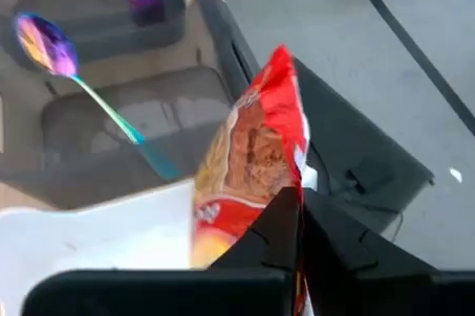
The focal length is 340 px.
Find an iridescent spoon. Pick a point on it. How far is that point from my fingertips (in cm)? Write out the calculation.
Where the fingertips would meet: pixel (295, 199), depth ≈ 10.9 cm
Iridescent spoon: pixel (47, 46), depth ≈ 27.6 cm
Ahead = object depth − fingertip depth = 27.6 − 10.9 = 16.7 cm
Right of the fingertips ≈ -18.8 cm
Down from the fingertips ≈ -9.7 cm
Straight-line distance = √(ahead² + right² + down²) = √(16.7² + (-18.8)² + (-9.7)²) = 27.0 cm
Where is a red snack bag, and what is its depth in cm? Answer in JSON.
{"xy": [253, 164], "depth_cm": 12.3}
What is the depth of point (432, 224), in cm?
121.2
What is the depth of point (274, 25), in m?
1.698
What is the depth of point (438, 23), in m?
1.842
